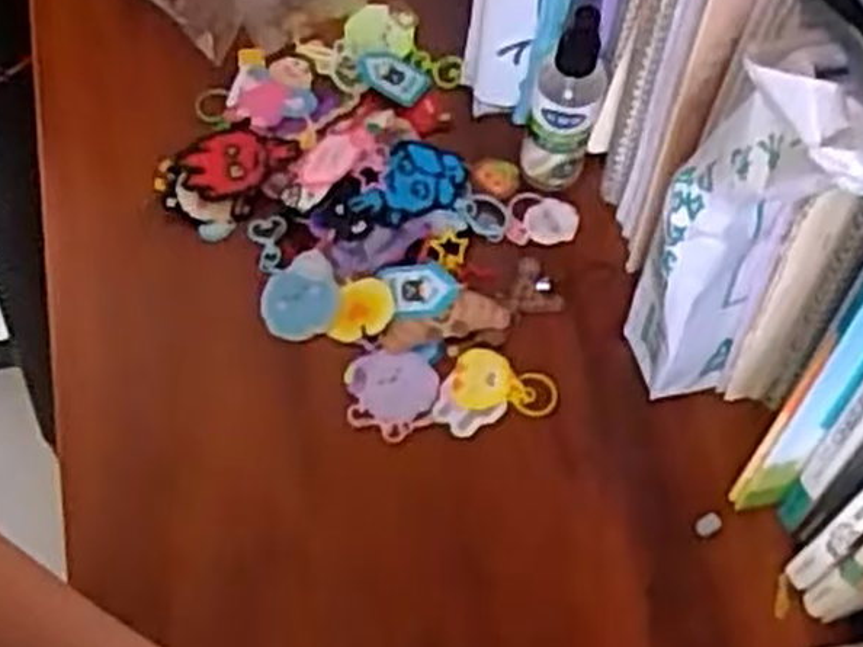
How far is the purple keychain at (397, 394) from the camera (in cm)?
65.3
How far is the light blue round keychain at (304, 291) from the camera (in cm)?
68.0
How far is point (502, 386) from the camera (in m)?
0.649
